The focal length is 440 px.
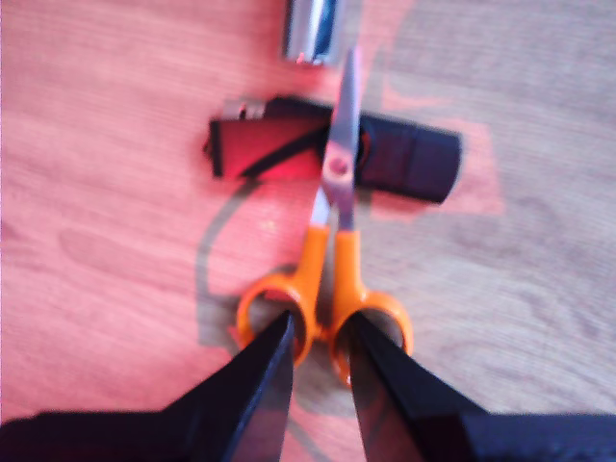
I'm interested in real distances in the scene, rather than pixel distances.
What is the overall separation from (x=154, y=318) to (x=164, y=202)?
0.136ft

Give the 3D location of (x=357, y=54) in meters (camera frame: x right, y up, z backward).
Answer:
(0.013, 0.051, -0.127)

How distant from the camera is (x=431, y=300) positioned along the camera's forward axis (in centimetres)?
13.6

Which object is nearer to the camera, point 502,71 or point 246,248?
point 502,71

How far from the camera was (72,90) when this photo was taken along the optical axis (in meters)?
0.15

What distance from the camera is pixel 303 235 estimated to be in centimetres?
14.0

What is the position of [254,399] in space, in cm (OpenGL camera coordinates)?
(-1.1, -3.2, -8.3)

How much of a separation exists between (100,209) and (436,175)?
0.367 feet

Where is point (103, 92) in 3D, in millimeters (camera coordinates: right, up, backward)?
(-69, 45, -144)

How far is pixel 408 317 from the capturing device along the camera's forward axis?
0.14 metres

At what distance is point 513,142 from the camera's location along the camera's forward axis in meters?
0.12

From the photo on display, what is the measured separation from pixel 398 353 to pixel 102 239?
0.360 feet

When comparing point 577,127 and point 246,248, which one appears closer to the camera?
point 577,127

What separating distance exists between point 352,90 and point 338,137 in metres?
0.01

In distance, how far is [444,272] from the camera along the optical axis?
134mm

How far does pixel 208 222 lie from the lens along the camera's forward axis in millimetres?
145

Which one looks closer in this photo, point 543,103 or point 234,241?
point 543,103

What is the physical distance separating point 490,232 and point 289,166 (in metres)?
0.06

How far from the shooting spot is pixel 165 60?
0.14 m

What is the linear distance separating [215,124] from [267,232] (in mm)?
37

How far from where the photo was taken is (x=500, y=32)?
12.0cm
